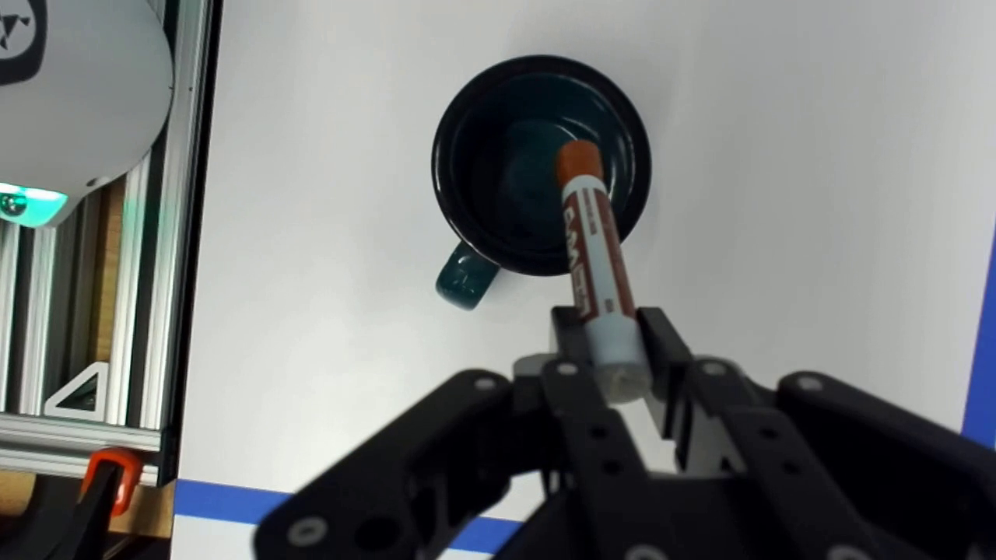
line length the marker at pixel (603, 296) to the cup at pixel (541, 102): 6.7 inches
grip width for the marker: 0.7 inches
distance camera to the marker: 6.5 inches
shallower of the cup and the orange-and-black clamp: the cup
